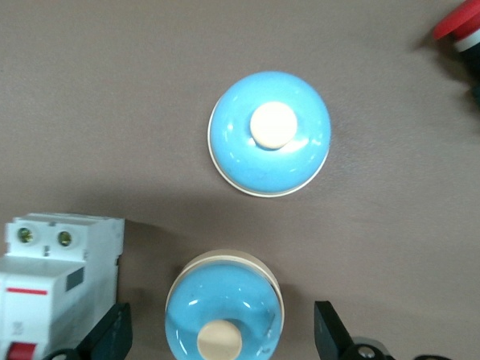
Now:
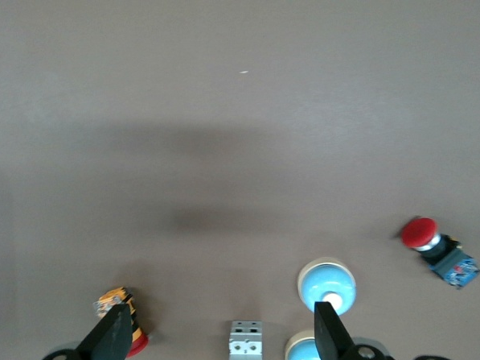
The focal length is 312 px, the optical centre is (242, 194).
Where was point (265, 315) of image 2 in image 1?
[136, 208]
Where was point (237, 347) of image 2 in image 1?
[26, 237]
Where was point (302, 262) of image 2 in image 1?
[224, 87]
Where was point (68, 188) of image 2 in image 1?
out of view
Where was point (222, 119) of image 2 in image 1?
out of view
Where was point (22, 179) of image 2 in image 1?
out of view
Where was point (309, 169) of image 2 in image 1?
out of view
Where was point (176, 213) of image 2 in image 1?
out of view
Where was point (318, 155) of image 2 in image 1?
out of view
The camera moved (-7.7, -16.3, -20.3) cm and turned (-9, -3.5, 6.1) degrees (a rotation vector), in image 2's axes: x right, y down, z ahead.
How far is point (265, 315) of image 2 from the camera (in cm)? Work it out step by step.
In image 1: (136, 208)
Lens distortion: small
Without the rotation = (136, 208) rotated by (9, 3.5, -6.1) degrees = (156, 169)
Disparity in y = 169 − 315 = -146 px
Pixels from centre = 169 − 194 = -25 px
Depth = (focal length × move down − pixels from centre × move ahead) / disparity = (312 × (-16.3) − (-25) × (-20.3)) / (-146) = (-5085.6 − 507.5) / (-146) = -5593.1 / (-146) = 38.3 cm
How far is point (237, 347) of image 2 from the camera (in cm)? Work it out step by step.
In image 1: (26, 237)
Lens distortion: small
Without the rotation = (26, 237) rotated by (9, 3.5, -6.1) degrees = (59, 208)
Disparity in x = 59 − 237 = -178 px
Pixels from centre = 59 − 242 = -183 px
Depth = (focal length × move right − pixels from centre × move ahead) / disparity = (312 × (-7.7) − (-183) × (-20.3)) / (-178) = (-2402.4 − 3714.9) / (-178) = -6117.3 / (-178) = 34.4 cm
